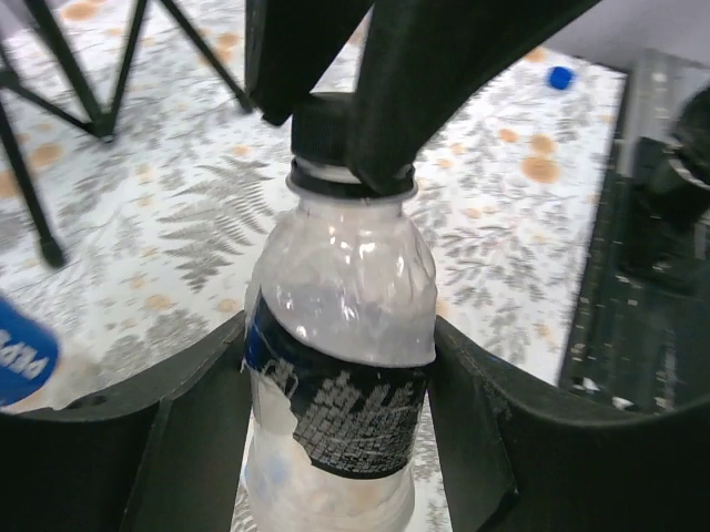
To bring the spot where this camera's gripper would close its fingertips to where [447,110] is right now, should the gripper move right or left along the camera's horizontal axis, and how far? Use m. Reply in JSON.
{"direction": "right", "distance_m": 0.022}

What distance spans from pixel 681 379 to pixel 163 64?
2.028 ft

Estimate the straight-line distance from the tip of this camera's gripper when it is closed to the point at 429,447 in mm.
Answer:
208

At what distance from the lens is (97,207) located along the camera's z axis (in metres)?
0.401

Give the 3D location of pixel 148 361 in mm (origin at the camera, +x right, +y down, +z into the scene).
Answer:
(-152, 70, 332)

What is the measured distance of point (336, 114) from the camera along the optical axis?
0.092 metres

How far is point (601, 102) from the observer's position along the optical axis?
1.755 ft

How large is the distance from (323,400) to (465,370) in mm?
35

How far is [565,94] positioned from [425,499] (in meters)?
0.496

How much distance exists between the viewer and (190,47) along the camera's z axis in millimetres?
535

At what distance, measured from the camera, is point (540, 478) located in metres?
0.061

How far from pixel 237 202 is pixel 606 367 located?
35.7cm

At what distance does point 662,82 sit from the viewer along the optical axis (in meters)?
0.561

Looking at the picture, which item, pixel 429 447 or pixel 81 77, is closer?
pixel 429 447

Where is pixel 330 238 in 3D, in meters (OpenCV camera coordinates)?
(-0.004, -0.008, 0.106)

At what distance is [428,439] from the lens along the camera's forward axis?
317 millimetres

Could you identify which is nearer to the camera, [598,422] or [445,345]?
[598,422]

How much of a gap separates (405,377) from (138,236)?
349 mm

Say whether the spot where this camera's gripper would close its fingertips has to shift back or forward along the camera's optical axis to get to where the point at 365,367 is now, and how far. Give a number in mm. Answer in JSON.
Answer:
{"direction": "back", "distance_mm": 45}

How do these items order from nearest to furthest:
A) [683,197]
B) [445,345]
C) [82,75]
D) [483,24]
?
[483,24] → [445,345] → [82,75] → [683,197]

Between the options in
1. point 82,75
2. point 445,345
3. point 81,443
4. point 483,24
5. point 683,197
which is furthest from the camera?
point 683,197

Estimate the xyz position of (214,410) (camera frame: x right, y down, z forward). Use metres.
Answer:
(-0.030, 0.032, 0.099)

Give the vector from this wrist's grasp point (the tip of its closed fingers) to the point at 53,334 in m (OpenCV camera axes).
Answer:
(-0.179, 0.022, 0.116)

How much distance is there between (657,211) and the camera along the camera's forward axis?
16.95 inches

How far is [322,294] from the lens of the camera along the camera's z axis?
10.3 cm

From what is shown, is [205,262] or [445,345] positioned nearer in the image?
[445,345]

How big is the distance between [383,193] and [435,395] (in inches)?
2.55
